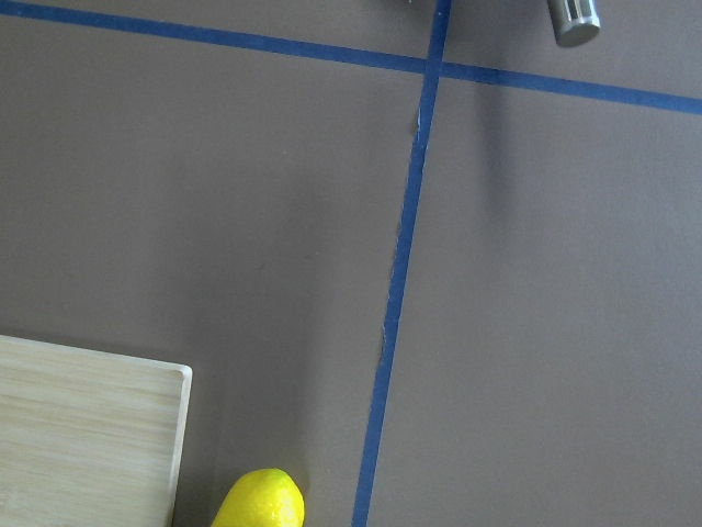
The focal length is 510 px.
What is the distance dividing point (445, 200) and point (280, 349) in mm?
152

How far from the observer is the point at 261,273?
0.348m

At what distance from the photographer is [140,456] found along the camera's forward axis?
1.117 feet

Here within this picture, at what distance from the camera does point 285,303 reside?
34.8 centimetres

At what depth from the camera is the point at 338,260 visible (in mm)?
346

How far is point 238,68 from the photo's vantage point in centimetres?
34.8

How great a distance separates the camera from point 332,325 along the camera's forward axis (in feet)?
1.137

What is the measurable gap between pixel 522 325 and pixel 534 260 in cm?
4.4

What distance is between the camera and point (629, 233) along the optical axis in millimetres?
340

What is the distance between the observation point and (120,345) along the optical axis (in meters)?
0.351

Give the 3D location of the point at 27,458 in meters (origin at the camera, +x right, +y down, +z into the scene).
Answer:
(-0.219, 0.133, 0.341)

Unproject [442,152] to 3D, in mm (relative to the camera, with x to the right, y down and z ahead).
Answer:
(61, -74, 344)

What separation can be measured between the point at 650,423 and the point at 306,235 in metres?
0.265

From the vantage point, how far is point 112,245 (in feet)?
1.153

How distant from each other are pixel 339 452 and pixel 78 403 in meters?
0.179

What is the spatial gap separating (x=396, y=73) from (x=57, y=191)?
248 millimetres

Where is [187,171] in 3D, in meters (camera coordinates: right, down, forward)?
(-0.114, -0.062, 0.350)

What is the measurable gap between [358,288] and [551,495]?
0.628ft
